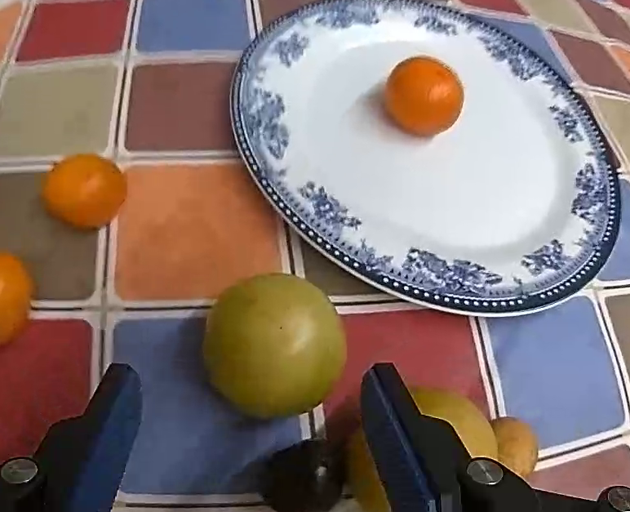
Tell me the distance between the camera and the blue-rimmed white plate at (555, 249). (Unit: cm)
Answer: 22.2
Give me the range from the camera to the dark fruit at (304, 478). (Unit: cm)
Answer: 14.8
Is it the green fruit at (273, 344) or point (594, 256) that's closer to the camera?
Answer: green fruit at (273, 344)
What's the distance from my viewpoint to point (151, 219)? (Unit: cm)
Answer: 20.6
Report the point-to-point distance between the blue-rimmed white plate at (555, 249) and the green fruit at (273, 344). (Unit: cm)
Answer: 15.0
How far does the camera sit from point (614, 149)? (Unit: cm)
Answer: 28.6
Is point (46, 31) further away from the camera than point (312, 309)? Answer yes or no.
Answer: yes
